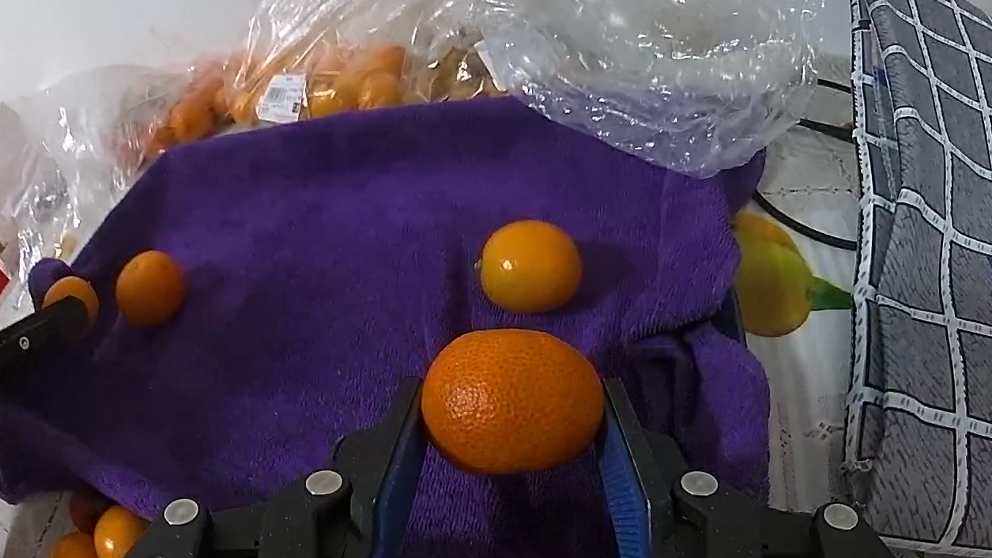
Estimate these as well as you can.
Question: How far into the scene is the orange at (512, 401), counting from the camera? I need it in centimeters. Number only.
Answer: 9.6

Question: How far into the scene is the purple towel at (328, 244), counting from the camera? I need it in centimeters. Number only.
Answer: 21.9

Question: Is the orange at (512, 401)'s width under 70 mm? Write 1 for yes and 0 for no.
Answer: 1

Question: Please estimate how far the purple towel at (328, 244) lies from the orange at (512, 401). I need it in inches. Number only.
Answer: 6.1

